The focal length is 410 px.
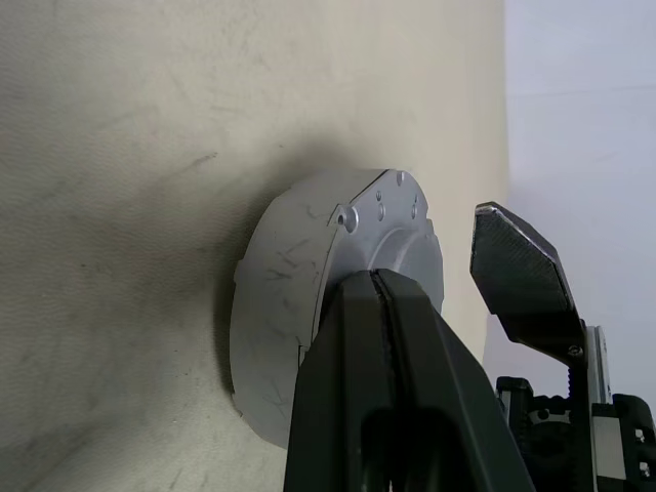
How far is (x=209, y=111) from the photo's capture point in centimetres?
10.1

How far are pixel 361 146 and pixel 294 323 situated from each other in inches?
4.41

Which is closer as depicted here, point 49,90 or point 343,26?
point 49,90

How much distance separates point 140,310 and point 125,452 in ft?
0.104

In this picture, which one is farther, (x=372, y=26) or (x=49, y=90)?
(x=372, y=26)

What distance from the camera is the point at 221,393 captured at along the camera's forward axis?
11.1cm

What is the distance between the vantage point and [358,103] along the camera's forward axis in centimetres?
17.5

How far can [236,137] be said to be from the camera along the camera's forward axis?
0.362 feet

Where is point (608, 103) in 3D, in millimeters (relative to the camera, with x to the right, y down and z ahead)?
(428, -223, 610)

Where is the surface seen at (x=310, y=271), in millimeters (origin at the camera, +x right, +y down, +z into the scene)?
(-4, 5, 89)

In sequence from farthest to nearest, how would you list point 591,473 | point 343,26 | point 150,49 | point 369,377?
1. point 343,26
2. point 591,473
3. point 150,49
4. point 369,377

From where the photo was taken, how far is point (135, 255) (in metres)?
0.086

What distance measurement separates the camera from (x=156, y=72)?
0.287ft

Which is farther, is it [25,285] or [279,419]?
[279,419]

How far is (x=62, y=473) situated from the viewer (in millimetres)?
77

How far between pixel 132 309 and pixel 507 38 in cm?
66.5

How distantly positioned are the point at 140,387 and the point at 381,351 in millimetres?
58

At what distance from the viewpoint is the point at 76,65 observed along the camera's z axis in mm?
73

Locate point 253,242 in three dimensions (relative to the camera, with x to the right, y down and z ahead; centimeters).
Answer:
(-1.9, -0.2, 10.4)

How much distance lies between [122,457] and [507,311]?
0.130 metres

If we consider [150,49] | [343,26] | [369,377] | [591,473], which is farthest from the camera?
[343,26]

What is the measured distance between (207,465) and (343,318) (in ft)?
0.229

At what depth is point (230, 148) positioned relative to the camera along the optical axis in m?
0.109
